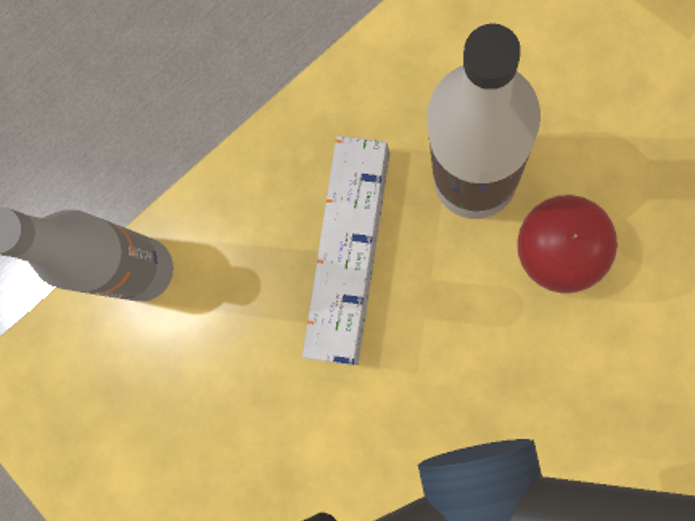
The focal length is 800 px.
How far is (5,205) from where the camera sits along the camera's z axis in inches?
65.43

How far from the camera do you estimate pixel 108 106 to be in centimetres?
165.8

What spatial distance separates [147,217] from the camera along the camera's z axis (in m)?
0.753

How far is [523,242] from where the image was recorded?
65.0 centimetres

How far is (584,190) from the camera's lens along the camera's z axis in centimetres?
70.3

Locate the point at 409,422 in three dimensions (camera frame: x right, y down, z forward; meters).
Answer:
(0.055, 0.144, 0.699)

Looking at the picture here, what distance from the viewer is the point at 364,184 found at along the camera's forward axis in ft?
2.263

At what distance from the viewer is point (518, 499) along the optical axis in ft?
1.147

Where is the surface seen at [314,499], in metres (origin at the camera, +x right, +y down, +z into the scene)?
(-0.029, 0.212, 0.702)

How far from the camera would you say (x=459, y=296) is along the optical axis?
70.6cm

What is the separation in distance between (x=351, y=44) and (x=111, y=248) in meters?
0.294

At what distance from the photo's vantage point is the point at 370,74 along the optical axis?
741mm

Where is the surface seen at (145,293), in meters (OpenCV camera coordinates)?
(-0.176, 0.029, 0.712)
